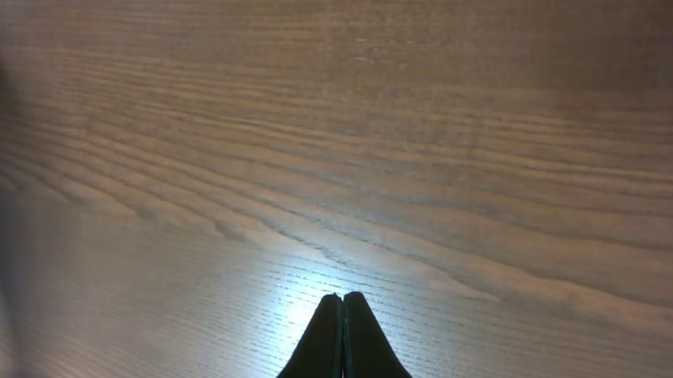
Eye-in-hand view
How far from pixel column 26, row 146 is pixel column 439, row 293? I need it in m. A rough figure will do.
Somewhere around 0.40m.
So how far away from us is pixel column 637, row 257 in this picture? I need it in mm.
About 196mm.
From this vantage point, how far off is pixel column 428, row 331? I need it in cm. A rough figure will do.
About 24cm.
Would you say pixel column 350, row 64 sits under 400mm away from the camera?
Yep.
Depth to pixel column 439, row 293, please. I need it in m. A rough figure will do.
Depth: 0.23m.
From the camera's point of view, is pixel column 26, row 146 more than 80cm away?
Nope.
